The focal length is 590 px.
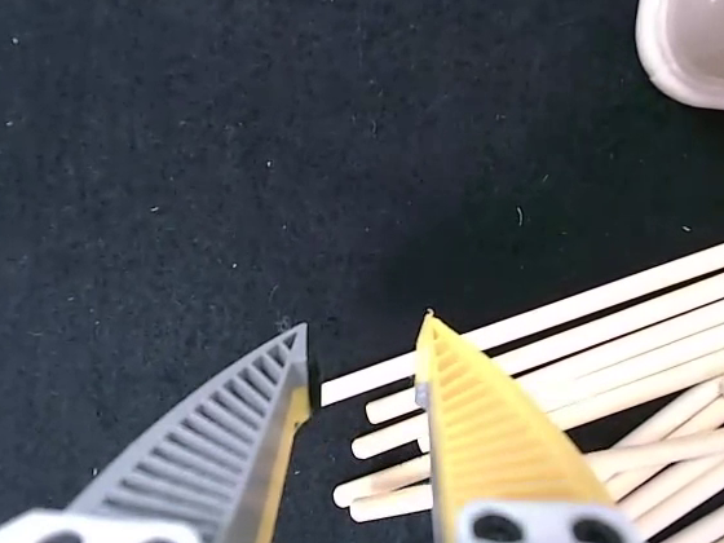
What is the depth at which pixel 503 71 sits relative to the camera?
0.474 ft

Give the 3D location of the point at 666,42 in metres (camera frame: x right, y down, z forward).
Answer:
(0.071, -0.053, 0.137)

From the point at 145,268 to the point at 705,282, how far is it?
0.466 ft

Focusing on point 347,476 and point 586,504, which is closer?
point 586,504

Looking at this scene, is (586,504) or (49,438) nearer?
(586,504)

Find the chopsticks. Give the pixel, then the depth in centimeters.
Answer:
[556,360], 15.4 centimeters

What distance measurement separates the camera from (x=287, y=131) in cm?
14.7

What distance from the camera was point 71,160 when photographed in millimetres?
149

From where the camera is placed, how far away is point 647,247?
0.495 feet

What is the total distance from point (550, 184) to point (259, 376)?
0.088m

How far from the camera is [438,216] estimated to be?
0.492 feet

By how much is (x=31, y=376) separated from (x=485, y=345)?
0.397 feet

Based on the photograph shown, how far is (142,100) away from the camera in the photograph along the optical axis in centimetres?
14.6

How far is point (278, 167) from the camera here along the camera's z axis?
148 millimetres

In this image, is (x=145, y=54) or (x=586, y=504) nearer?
(x=586, y=504)

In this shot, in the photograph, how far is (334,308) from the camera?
0.505ft

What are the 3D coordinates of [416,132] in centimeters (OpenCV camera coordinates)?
(1.4, -3.5, 14.7)

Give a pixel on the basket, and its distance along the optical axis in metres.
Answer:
[711,26], 0.118 metres
